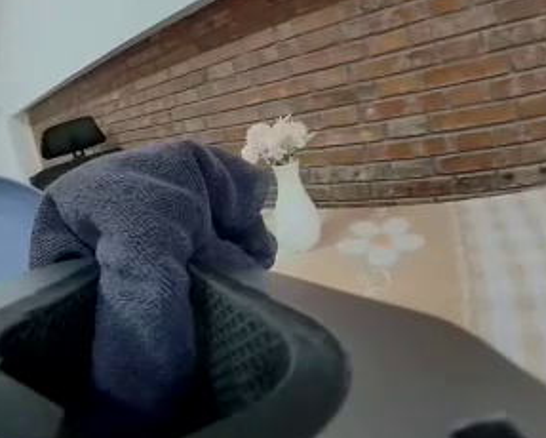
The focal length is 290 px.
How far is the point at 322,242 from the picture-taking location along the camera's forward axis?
80.7 cm

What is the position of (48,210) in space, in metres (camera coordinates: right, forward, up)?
(-0.073, 0.080, -0.002)

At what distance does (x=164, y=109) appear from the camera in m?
1.205

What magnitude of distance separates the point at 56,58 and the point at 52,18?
254 millimetres

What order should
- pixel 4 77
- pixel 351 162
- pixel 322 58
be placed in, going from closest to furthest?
1. pixel 322 58
2. pixel 351 162
3. pixel 4 77

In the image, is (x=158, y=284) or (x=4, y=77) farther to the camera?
(x=4, y=77)

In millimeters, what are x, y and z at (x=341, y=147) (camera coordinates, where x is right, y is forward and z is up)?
(232, 997, 221)

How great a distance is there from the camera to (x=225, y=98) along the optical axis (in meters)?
1.059

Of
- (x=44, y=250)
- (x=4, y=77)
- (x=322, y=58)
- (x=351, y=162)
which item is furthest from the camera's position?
(x=4, y=77)

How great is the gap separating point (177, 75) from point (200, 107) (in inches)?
7.18

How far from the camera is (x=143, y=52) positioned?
109.4 cm

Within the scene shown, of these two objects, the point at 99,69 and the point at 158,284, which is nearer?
the point at 158,284

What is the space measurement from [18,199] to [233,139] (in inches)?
38.74

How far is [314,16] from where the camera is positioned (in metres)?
0.800

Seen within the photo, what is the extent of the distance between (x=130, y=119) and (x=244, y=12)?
0.865 m

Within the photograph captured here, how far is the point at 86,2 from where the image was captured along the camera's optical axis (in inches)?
34.34

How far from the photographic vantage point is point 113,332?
0.086 m

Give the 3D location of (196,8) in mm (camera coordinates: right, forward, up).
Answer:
(-219, 838, 746)

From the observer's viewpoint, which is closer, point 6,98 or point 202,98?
point 202,98

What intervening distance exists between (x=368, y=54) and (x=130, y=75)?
1.097 meters

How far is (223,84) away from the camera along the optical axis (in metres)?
1.034

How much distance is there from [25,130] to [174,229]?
3.121 meters

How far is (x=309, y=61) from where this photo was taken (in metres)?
0.886
